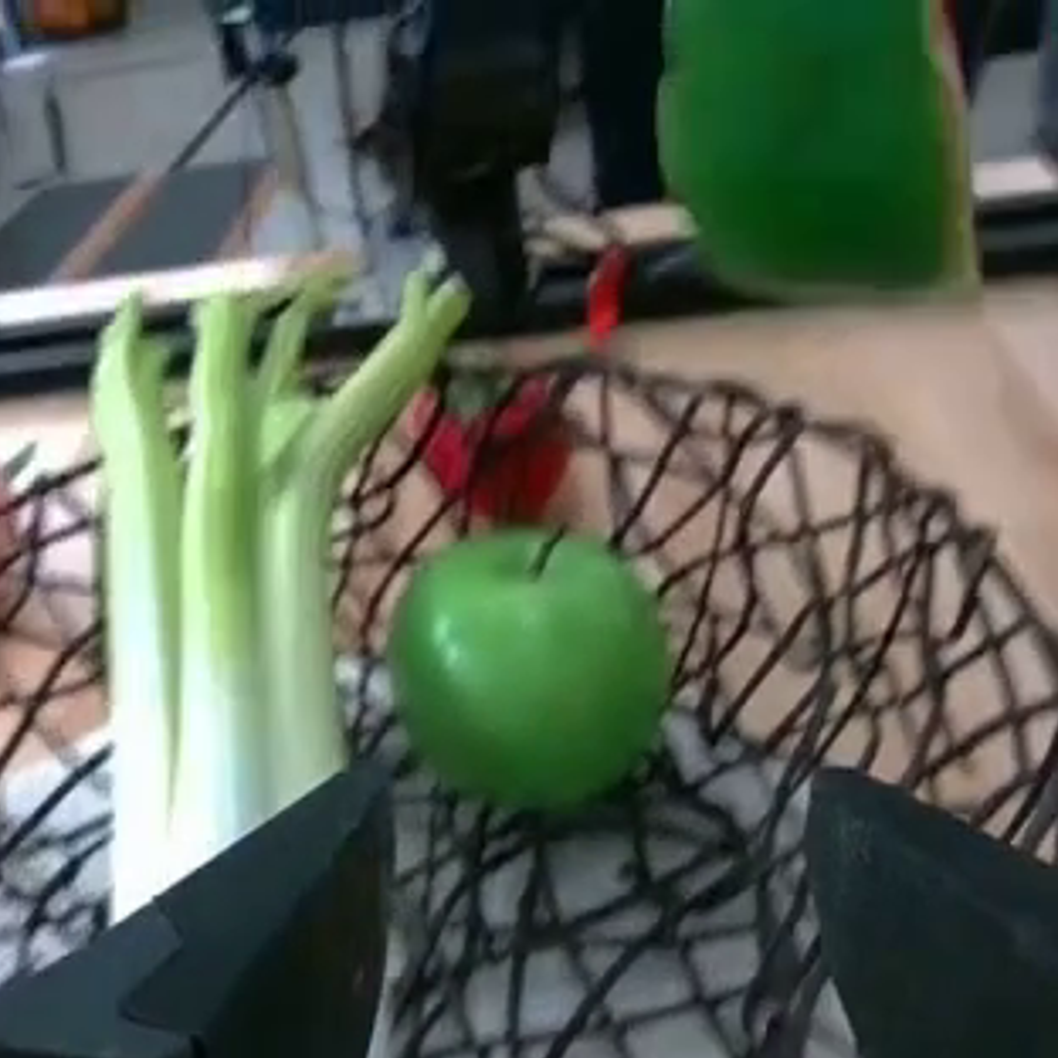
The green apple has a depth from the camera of 28.8 centimetres.
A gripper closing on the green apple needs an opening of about 7.6 centimetres.
